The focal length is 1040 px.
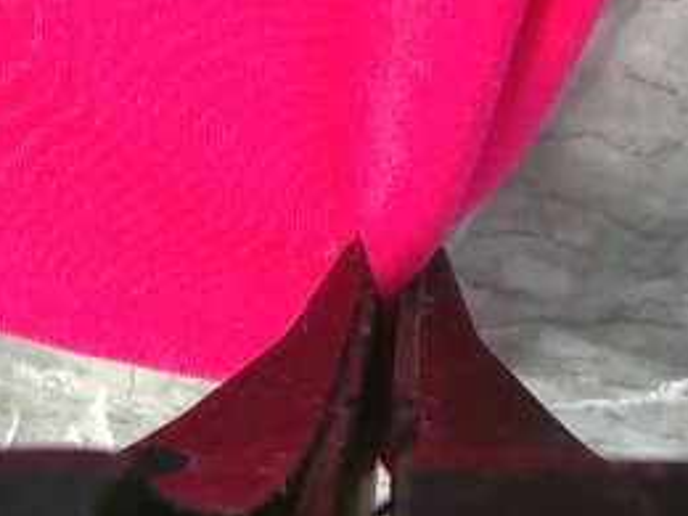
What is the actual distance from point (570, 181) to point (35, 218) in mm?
80

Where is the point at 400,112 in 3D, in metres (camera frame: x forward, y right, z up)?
(0.124, 0.007, 0.018)

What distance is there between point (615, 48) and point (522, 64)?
11 mm

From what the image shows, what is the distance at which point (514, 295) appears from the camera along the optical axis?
14.9cm

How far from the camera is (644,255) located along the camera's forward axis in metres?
0.14

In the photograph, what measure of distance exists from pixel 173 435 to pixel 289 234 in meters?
0.07

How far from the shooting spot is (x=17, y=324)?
0.568 feet

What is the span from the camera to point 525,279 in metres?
0.15

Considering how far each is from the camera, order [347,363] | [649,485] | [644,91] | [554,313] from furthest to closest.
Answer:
[554,313] > [644,91] > [347,363] > [649,485]

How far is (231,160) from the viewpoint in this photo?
14.3 cm

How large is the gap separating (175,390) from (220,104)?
70 mm

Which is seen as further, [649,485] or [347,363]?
[347,363]

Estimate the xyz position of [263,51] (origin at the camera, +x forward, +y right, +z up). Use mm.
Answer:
(132, -10, 26)

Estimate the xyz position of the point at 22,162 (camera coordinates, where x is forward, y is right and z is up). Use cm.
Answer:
(15.5, -4.7, 1.4)

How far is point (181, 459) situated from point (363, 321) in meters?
0.04

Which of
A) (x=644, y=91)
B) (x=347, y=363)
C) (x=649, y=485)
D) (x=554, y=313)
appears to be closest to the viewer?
(x=649, y=485)

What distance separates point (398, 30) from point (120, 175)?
0.167 feet

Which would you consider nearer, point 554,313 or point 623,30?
point 623,30

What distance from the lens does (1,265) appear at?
6.59 inches

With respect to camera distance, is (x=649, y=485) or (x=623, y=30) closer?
(x=649, y=485)

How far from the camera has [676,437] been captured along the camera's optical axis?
153 mm

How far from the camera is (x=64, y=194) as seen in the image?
0.16 m

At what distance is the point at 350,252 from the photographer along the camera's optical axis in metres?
0.14
